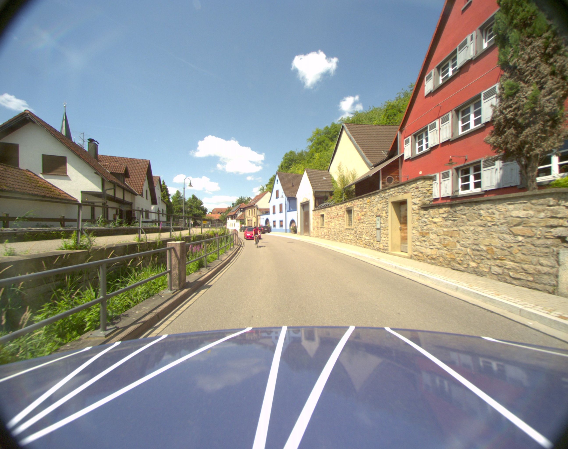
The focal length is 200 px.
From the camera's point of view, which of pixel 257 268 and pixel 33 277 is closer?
pixel 33 277

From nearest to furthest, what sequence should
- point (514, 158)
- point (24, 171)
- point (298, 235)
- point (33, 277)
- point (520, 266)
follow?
point (33, 277) → point (520, 266) → point (514, 158) → point (24, 171) → point (298, 235)

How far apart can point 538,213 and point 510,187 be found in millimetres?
3772

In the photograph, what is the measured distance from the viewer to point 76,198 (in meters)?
14.2

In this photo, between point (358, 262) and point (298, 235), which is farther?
point (298, 235)

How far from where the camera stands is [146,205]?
27.0 metres

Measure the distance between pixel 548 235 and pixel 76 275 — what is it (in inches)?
360

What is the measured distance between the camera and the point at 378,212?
31.0 ft

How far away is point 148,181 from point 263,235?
59.0 feet

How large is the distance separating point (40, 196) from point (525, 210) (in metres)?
20.5

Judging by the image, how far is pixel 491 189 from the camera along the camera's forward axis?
6.94 meters

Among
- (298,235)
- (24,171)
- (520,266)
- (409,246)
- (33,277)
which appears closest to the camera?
(33,277)

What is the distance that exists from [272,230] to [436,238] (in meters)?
37.1

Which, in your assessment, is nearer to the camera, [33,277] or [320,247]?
[33,277]

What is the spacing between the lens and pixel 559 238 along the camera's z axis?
141 inches

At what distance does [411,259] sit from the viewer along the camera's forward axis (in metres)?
7.18

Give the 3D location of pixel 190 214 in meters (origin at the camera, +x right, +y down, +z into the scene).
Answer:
(-37.71, -4.72, 79.09)

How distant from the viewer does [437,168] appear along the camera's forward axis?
360 inches

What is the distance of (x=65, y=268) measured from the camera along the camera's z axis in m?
3.87

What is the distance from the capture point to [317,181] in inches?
898

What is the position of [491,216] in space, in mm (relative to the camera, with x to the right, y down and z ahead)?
(4706, -226, 4539)

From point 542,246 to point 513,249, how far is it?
0.44m

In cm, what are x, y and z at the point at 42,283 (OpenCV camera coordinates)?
(-426, 99, 350)
